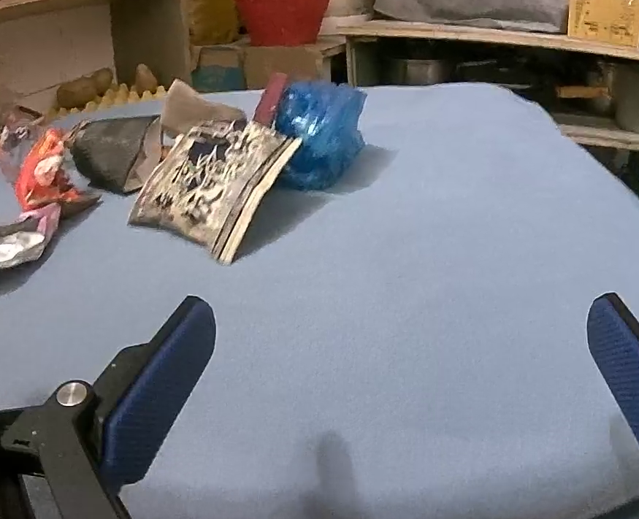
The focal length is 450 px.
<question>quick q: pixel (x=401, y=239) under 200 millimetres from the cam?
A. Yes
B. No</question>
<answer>B</answer>
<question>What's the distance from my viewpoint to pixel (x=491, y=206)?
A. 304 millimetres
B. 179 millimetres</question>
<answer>A</answer>
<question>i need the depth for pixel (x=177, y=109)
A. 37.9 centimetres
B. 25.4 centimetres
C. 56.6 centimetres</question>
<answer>A</answer>
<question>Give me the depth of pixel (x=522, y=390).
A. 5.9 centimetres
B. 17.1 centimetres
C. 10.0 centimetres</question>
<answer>B</answer>
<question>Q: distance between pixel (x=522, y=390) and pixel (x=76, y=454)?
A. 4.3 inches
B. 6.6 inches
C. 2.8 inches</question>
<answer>B</answer>
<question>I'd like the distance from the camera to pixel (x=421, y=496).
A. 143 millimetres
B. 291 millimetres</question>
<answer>A</answer>
